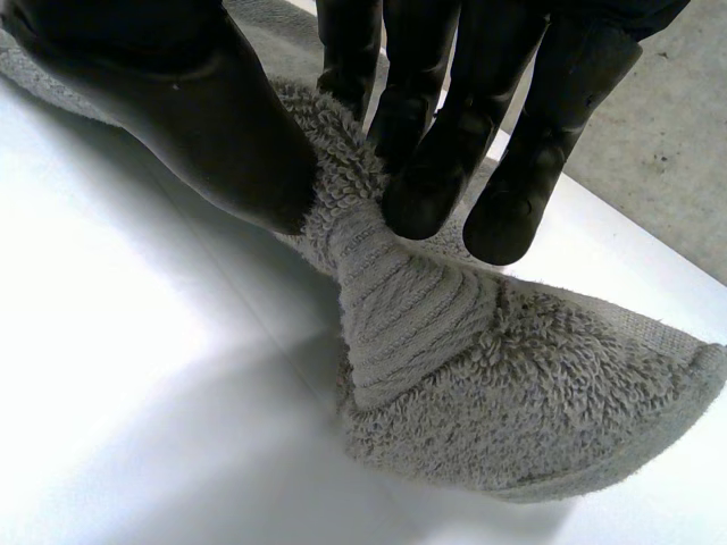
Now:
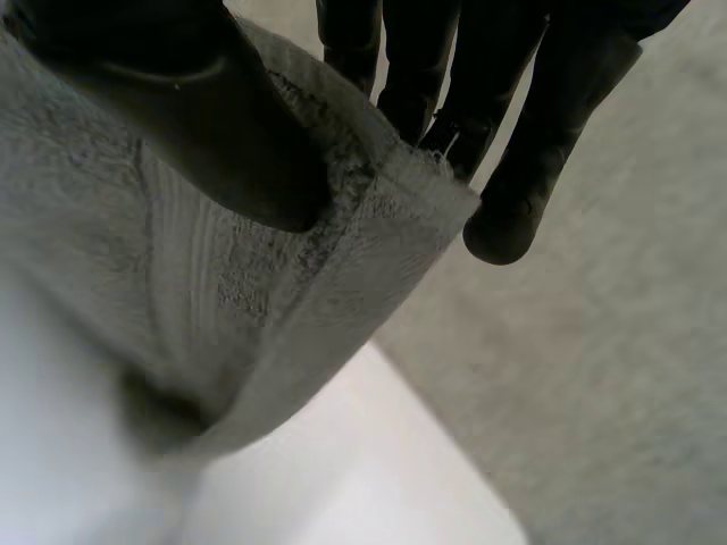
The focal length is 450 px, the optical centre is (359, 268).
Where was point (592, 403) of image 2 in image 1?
out of view
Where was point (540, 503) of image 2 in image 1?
out of view
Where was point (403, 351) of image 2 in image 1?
[721, 248]
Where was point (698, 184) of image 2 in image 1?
out of view
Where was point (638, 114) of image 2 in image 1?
out of view
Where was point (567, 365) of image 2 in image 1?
out of view
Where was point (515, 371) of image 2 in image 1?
out of view
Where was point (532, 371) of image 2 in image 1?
out of view
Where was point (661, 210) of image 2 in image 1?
out of view
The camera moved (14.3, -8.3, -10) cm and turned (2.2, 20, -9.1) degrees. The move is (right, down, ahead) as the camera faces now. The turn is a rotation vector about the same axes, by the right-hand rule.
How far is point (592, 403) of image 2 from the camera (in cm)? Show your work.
Match in image 1: out of view, so can't triangulate
Estimated depth ≈ 60.5 cm
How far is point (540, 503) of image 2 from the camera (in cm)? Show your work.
Match in image 1: out of view, so can't triangulate
Estimated depth ≈ 64.4 cm
